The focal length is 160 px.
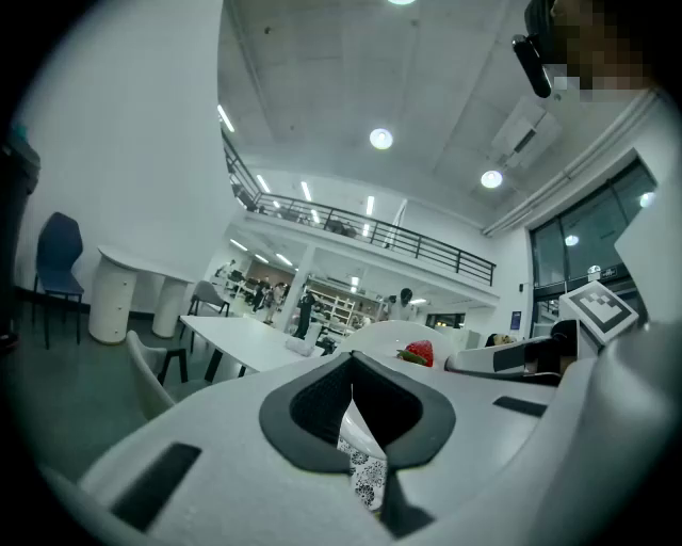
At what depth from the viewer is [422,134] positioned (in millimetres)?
3378

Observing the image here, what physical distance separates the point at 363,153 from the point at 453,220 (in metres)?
3.619

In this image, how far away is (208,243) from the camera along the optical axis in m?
2.012

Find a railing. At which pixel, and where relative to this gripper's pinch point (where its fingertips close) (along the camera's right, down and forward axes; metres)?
(426, 246), offset (2.290, -0.779, 4.141)

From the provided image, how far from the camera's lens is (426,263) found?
381.0 cm

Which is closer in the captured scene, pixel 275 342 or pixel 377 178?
pixel 275 342

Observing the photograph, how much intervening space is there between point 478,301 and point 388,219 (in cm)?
481.4

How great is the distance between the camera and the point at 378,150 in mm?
4298

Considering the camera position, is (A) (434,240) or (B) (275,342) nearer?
(B) (275,342)

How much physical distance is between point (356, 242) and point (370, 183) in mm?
2196

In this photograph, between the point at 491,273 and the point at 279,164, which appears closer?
the point at 491,273

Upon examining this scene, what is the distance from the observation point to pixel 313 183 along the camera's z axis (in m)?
6.243

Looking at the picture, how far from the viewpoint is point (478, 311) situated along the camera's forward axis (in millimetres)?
4243

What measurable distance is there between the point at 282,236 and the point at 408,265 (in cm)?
338.1

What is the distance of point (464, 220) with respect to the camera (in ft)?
14.344

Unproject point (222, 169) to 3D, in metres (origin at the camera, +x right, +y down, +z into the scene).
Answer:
(-1.739, -1.463, 1.715)

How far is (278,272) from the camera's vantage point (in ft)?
21.045

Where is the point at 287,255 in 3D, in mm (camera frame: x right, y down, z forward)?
(-2266, -666, 6046)
